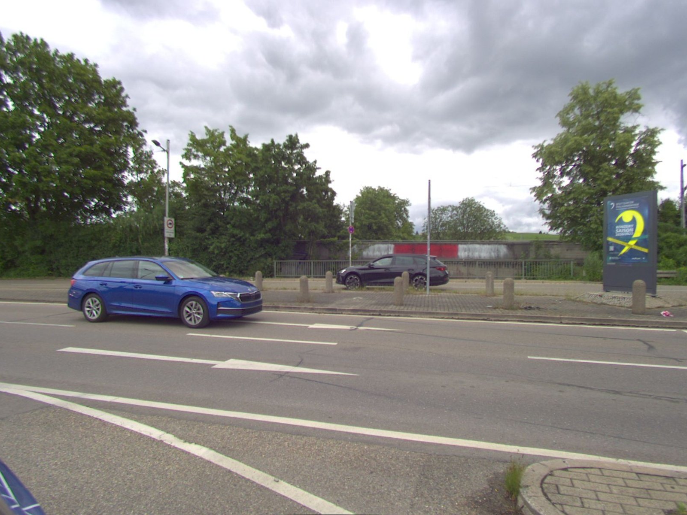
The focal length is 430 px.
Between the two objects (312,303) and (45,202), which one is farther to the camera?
(45,202)

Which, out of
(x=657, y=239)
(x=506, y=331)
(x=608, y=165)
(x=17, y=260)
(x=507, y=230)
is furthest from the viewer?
(x=507, y=230)

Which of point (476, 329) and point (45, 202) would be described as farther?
point (45, 202)

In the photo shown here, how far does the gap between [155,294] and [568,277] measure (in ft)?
64.9

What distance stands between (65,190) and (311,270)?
16.5 m

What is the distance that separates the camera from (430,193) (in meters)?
14.2

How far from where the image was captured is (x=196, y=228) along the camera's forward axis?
2640cm

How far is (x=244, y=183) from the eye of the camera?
1023 inches

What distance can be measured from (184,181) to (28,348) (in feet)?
69.8

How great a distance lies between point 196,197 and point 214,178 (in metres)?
1.62

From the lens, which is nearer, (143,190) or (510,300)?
(510,300)

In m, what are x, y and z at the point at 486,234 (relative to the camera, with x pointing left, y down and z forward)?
(-17.25, -2.64, 52.12)

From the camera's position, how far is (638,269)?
11486mm

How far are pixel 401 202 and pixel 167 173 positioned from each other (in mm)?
32226

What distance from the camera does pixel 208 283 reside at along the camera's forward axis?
29.5 feet

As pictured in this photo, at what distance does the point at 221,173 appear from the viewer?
2773cm

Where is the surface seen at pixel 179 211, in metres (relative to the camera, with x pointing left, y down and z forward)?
(10.99, -2.98, 28.53)

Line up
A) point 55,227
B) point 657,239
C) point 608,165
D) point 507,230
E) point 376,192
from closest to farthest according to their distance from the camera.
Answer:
point 657,239 < point 608,165 < point 55,227 < point 376,192 < point 507,230

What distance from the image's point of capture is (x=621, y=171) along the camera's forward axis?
22.5m

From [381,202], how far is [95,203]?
27.6m

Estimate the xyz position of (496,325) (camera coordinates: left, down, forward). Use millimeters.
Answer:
(-3201, 1388, 9063)

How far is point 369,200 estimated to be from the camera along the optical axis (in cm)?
4573

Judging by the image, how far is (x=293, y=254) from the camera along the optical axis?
27549mm
